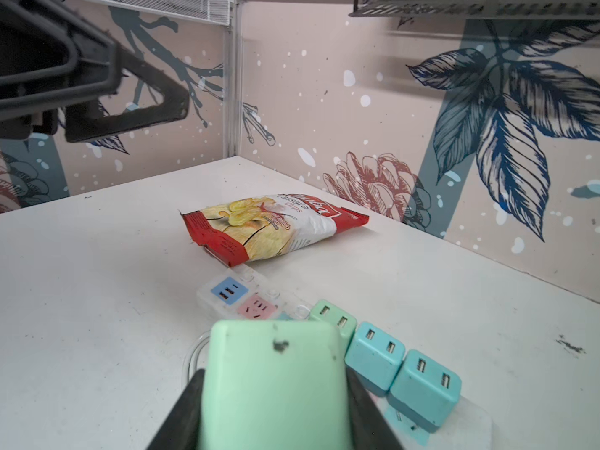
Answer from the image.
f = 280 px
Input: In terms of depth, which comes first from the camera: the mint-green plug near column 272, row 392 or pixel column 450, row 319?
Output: the mint-green plug near column 272, row 392
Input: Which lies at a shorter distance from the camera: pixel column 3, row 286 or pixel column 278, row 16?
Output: pixel column 3, row 286
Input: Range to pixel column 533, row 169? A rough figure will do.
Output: approximately 52 cm
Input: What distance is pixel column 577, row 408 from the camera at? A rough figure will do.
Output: approximately 32 cm
